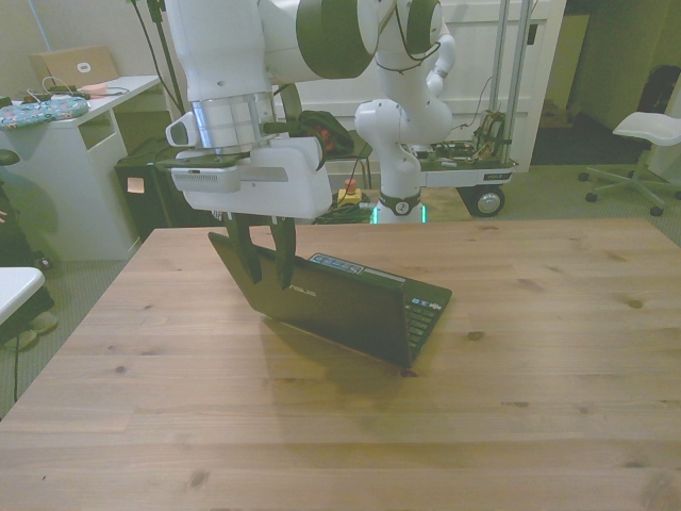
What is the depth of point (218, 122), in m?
0.396
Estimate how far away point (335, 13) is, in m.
0.387
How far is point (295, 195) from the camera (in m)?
0.414
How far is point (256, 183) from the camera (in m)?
0.434
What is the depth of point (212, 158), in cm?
45.2
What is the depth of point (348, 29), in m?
0.395
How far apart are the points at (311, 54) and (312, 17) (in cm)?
3.3
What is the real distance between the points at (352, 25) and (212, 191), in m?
0.230
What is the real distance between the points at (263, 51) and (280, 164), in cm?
11.1
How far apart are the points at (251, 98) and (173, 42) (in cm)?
8.5
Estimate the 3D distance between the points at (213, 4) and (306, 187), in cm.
17.5
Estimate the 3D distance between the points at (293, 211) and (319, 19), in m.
0.182
